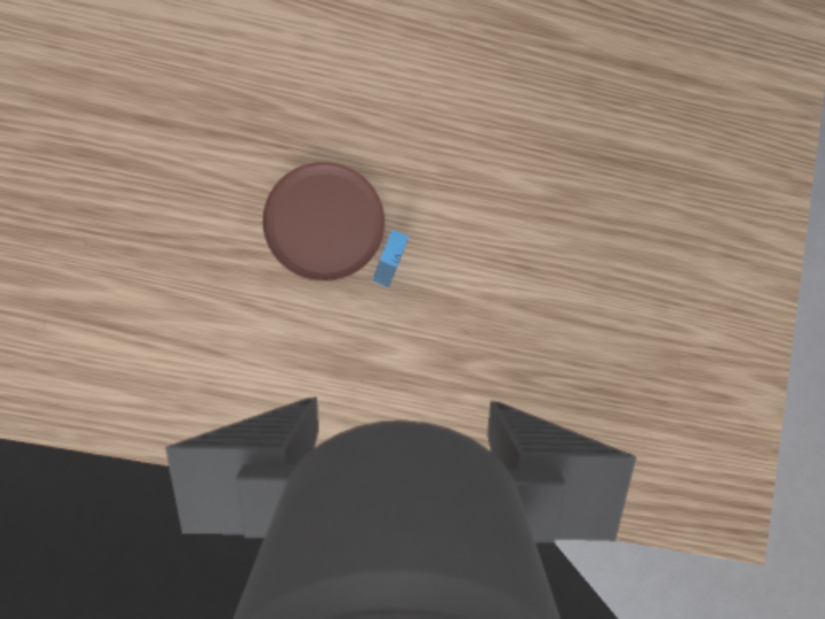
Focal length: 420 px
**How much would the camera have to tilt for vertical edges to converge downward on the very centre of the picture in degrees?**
about 6°

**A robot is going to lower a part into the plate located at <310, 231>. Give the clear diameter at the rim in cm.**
about 13 centimeters

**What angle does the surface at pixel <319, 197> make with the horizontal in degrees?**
about 0°

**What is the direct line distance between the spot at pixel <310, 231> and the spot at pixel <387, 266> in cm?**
about 10 centimeters

